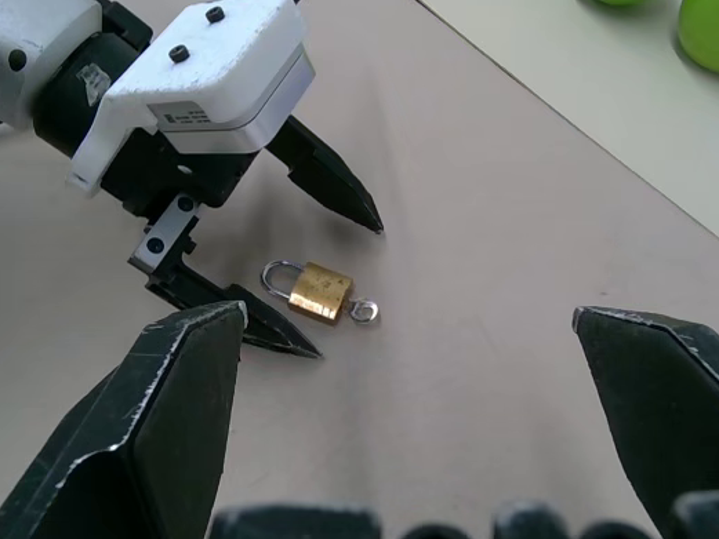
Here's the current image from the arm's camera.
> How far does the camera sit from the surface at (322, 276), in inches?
9.5 in.
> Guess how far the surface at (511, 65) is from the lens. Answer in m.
0.332 m.
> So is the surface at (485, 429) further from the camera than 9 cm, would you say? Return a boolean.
True
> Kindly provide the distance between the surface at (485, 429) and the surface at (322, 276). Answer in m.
0.095 m.
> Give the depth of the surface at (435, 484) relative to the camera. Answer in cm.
20.5 cm.
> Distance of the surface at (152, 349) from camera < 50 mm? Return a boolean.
False
